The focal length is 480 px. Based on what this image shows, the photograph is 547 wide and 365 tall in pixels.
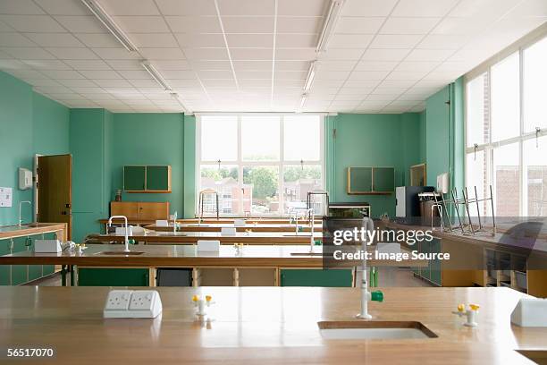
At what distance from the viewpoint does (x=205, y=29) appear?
5844mm

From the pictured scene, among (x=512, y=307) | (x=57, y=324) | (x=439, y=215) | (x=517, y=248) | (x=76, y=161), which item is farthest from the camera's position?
(x=76, y=161)

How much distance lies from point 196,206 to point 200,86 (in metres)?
3.67

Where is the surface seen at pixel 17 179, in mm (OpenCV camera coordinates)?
(-4507, -55, 8430)

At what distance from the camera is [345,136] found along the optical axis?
460 inches

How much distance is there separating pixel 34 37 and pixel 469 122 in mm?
6790

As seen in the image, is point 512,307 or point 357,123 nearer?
point 512,307

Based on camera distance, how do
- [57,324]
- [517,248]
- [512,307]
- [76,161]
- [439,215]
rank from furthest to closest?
1. [76,161]
2. [439,215]
3. [517,248]
4. [512,307]
5. [57,324]

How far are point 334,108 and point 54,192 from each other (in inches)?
247

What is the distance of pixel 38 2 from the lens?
5.04 metres

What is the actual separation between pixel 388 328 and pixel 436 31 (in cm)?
473

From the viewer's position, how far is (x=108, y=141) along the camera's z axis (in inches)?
449

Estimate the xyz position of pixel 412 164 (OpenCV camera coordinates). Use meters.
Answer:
(3.30, -0.43, 11.37)

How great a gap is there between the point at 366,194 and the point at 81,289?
9458 millimetres

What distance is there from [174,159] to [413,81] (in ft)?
19.6

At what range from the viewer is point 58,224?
8547mm

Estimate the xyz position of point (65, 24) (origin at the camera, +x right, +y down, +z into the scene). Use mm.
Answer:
(-2465, -1871, 5680)

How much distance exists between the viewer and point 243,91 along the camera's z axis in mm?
9352

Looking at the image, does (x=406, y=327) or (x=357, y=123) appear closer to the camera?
(x=406, y=327)

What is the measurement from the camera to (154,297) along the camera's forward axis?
226 cm

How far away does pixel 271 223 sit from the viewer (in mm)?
10719

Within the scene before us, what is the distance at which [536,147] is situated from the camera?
20.1 feet

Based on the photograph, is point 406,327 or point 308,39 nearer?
point 406,327
